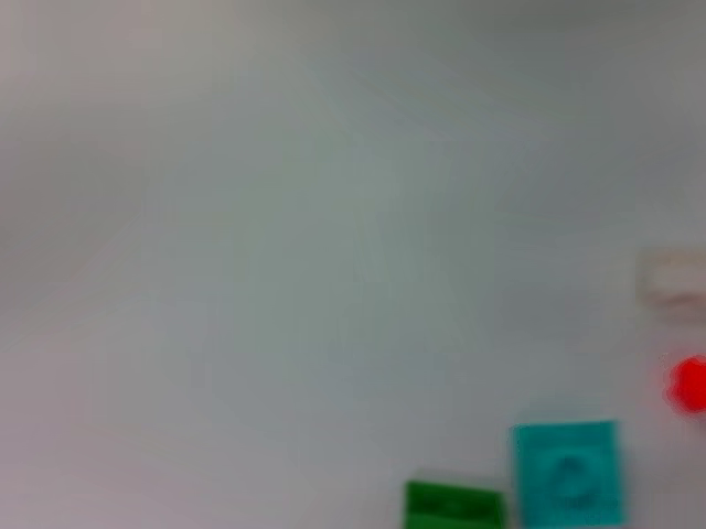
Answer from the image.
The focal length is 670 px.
measured distance pixel (275, 471) to pixel (343, 317) (centimeters):
5.7
pixel (114, 427) z-depth (centimeters):
23.3
pixel (592, 274) → pixel (107, 431) length (centimeters):
17.9
